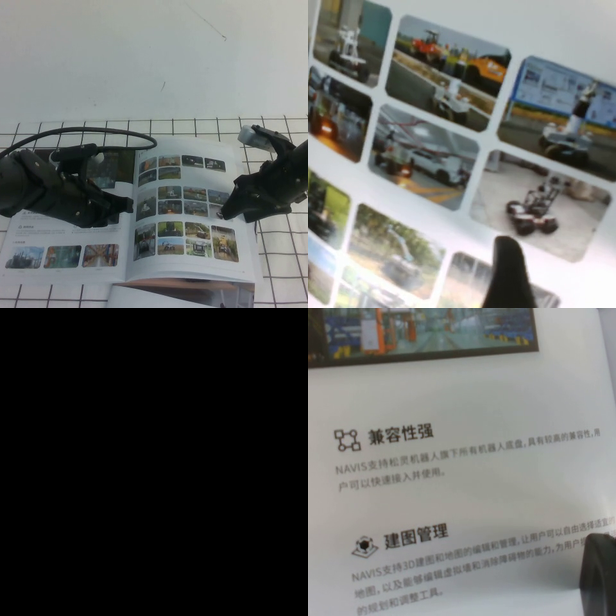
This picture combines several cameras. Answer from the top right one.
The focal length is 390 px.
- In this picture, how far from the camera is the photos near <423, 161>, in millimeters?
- 137 mm.
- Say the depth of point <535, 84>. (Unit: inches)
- 4.6 in.
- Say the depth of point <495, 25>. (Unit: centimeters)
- 11.9 cm.
